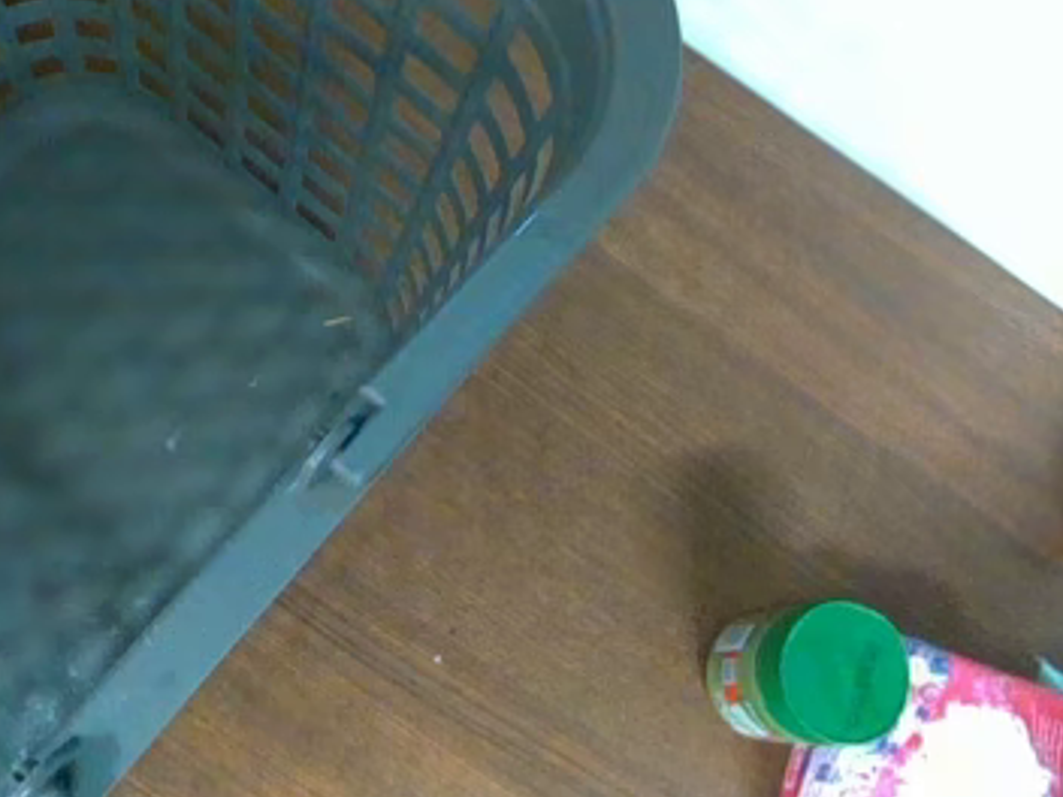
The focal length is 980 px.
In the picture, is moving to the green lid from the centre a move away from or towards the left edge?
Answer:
away from
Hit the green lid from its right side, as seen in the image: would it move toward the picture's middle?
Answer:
yes
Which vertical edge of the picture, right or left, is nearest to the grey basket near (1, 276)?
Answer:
left
